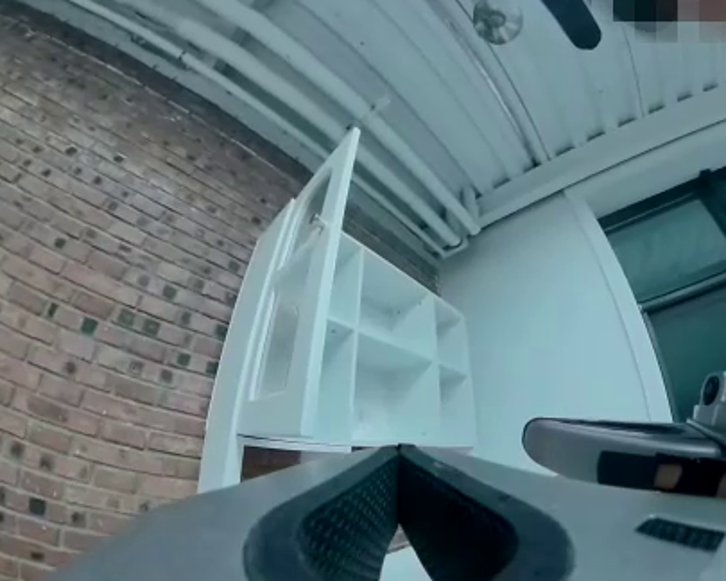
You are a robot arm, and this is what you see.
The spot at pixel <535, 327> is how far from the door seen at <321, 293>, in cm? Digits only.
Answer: 135.1
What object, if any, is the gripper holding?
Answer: nothing
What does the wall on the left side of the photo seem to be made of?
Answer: brick
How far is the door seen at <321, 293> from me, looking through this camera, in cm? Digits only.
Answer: 35.1
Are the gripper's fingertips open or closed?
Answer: closed
